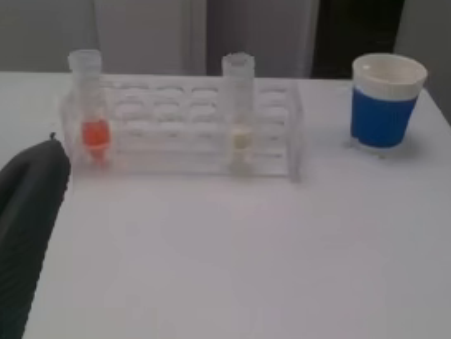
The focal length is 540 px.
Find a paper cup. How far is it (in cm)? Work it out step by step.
Position in the image: (390, 75)
Opposite edges: (386, 148), (391, 54)
Size in pixels = √((391 - 386)² + (148 - 54)²) = 94 px
Physical size ≈ 10.3 cm
Depth = focal length × physical size / size in pixels = 540 × 10.3 / 94 = 59.2 cm
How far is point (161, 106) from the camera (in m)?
0.539
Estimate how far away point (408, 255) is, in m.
0.465
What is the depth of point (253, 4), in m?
1.354
